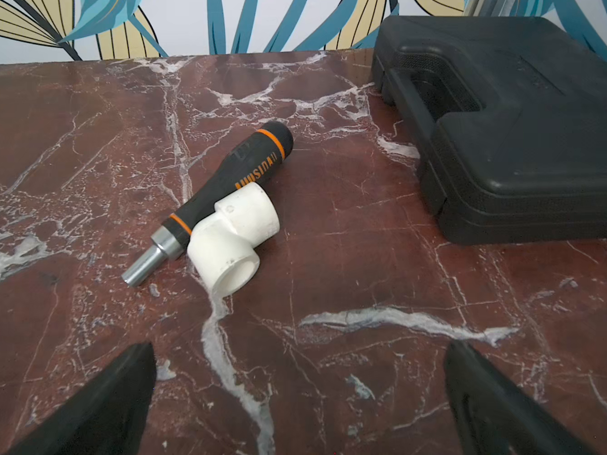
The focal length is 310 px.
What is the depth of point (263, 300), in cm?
19.4
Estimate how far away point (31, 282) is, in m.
0.198
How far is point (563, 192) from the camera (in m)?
0.180
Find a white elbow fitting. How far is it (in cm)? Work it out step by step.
Position in the image: (243, 222)
Edges: (208, 216), (259, 261)
Size in pixels = √((259 − 208)² + (261 − 216)²) = 68 px
Real size ≈ 4.1 cm
Distance from the camera = focal length × real size / size in pixels = 310 × 4.1 / 68 = 18.7 cm
